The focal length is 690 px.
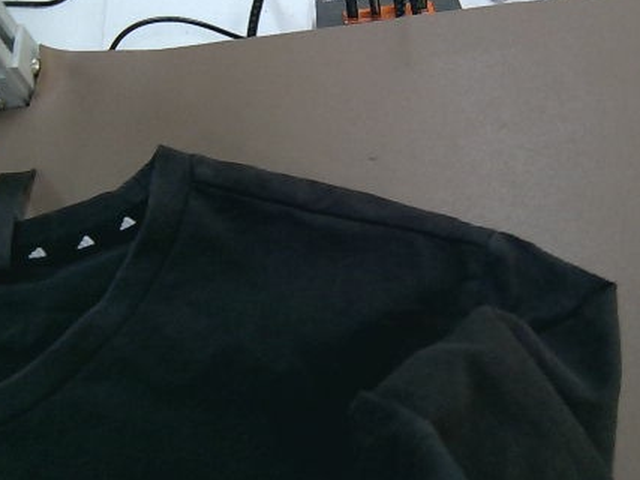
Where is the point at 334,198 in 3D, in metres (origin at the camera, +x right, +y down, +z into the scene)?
(0.006, -0.018, 0.294)

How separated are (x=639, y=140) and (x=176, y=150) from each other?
20.1cm

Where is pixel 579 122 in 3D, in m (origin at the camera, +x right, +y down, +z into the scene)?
(0.115, -0.052, 0.300)

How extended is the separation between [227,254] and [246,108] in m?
0.076

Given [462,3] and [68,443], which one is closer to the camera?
[68,443]

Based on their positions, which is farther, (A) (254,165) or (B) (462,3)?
(B) (462,3)

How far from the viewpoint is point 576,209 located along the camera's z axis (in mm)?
283

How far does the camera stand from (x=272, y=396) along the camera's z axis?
0.856ft

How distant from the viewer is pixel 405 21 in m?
0.335

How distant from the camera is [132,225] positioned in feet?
0.982

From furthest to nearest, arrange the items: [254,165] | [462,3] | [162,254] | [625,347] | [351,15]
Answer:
[462,3], [351,15], [254,165], [162,254], [625,347]

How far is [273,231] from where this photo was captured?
0.290 meters

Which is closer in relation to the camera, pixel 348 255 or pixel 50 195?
pixel 348 255

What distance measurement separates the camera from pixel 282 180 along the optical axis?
0.297 meters

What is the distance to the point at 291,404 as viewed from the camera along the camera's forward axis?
25.9 cm

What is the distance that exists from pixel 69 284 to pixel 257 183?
0.087 m

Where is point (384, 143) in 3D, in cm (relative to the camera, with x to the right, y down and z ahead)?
(2.9, -4.3, 30.7)

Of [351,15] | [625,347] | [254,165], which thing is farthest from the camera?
[351,15]

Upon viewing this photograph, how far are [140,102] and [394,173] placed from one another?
12.7cm

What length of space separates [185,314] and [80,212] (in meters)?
0.069

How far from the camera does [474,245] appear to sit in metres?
0.276

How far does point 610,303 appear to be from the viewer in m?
0.256

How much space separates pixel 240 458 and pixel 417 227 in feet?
0.367
